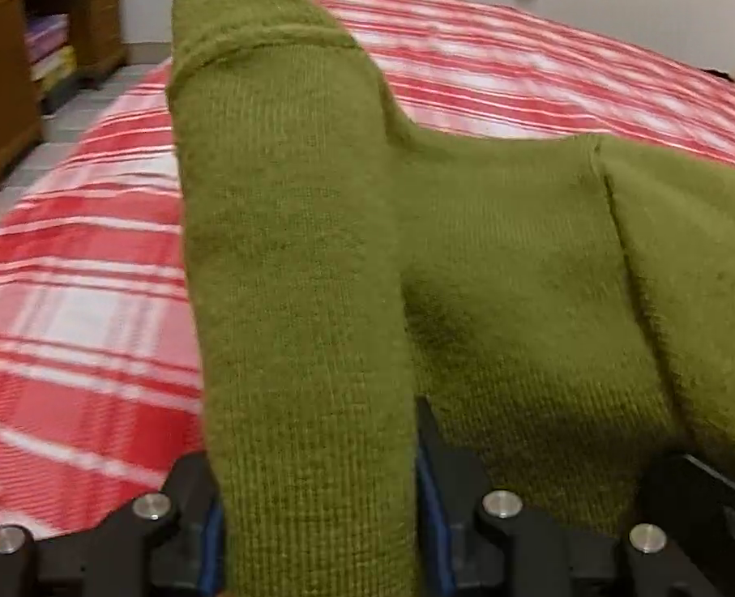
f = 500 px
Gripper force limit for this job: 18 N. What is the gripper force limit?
The gripper force limit is 18 N.
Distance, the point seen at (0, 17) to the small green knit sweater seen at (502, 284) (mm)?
1623 mm.
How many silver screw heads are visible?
Four
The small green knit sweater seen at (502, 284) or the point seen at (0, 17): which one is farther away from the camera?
The point seen at (0, 17).
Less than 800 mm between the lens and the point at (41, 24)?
Nope.
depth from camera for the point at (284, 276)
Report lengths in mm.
87 mm.
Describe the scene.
An olive green knit garment is held up close to the camera, between black gripper parts with silver screws. Behind it is a surface covered in red and white plaid cloth. Brown furniture and a grey tiled floor show at the upper left.
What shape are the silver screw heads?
Round
